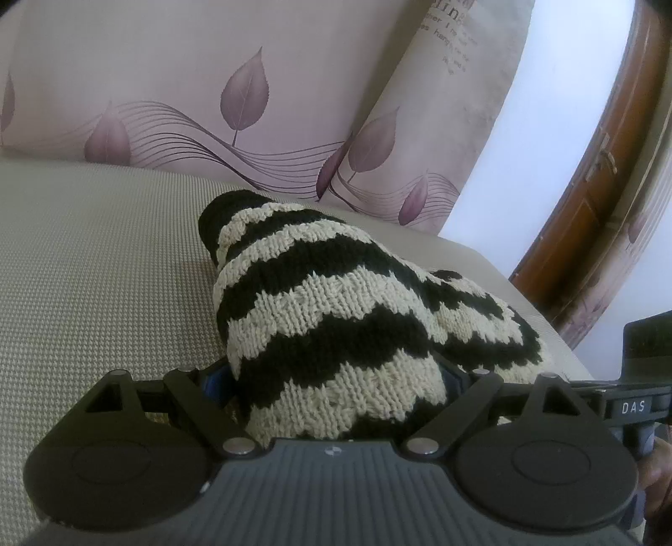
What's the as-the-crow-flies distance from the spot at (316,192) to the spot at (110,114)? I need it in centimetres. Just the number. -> 28.1
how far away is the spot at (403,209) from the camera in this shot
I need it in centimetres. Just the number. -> 48.4
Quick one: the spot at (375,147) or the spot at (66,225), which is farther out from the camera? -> spot at (375,147)
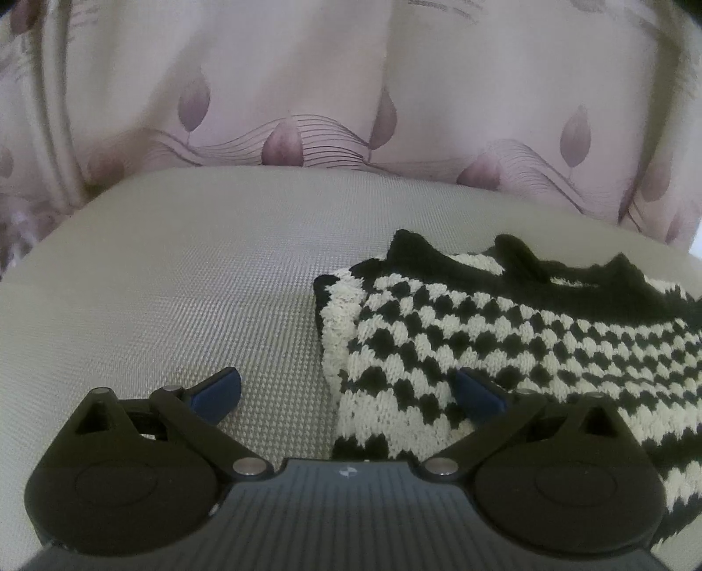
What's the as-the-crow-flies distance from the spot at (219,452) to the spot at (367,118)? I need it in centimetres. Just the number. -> 37.6
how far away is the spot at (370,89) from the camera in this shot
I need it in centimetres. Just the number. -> 32.3
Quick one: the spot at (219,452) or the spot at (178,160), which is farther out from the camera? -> spot at (178,160)
